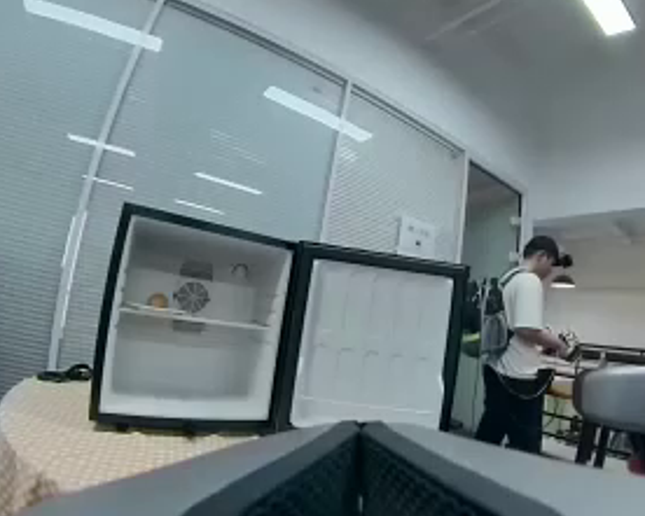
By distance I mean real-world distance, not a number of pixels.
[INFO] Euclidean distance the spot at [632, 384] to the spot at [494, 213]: 127in
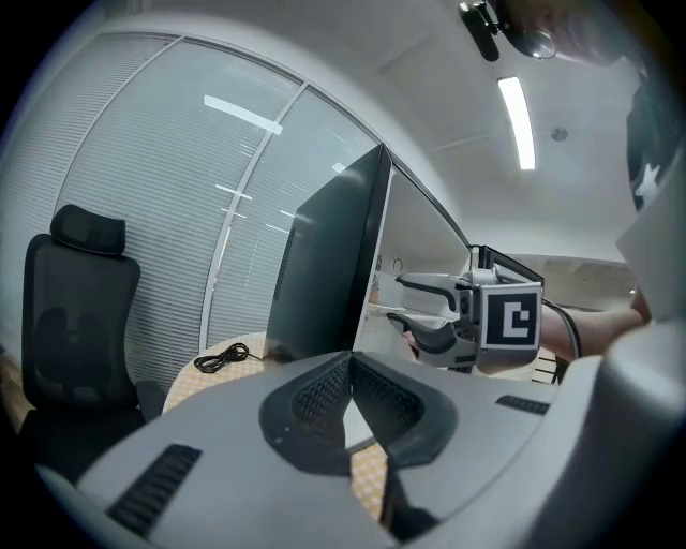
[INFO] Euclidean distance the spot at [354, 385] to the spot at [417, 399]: 2in
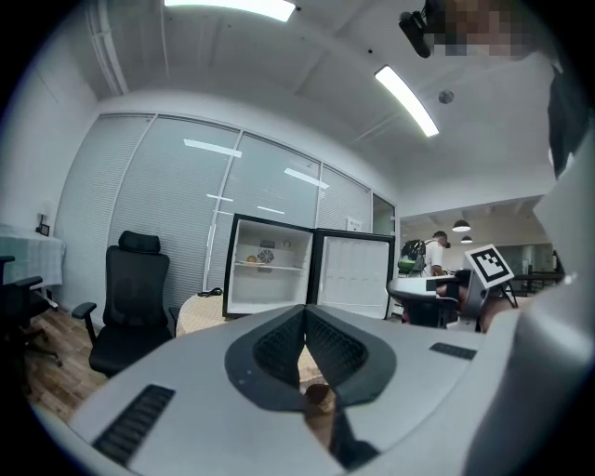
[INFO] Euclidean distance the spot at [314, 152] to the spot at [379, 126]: 47in
